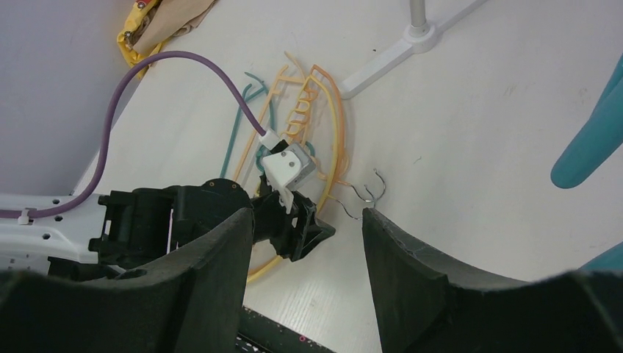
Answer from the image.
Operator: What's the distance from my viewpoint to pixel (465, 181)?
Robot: 466 mm
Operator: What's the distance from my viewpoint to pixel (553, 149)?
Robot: 443 mm
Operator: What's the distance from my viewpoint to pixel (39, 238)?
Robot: 286 mm
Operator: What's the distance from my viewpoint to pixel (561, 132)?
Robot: 447 mm
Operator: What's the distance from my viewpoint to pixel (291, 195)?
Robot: 376 mm
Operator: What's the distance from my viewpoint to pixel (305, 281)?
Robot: 490 mm
